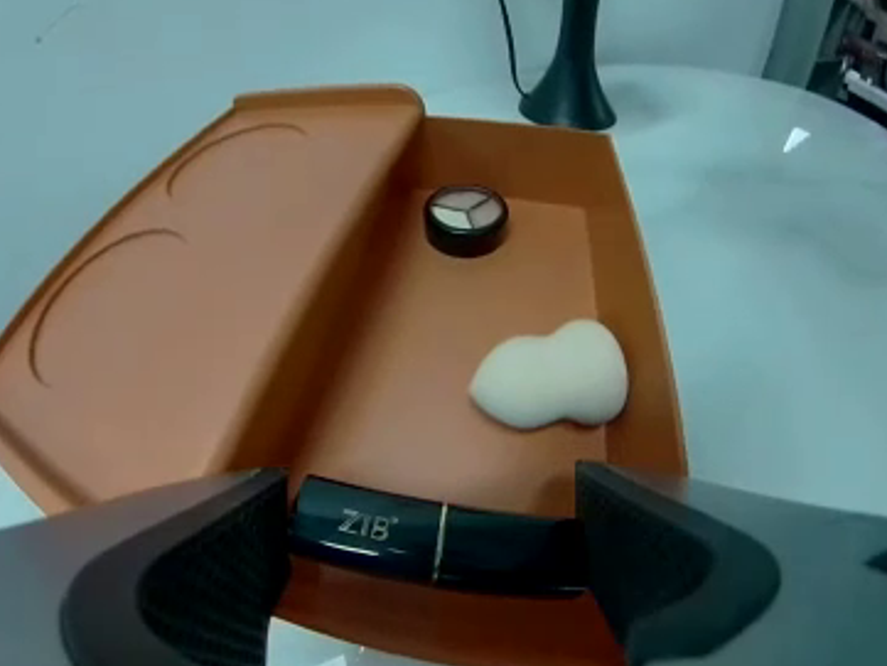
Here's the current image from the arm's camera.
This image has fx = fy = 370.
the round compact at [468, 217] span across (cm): 4
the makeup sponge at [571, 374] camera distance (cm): 14
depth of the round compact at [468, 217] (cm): 21
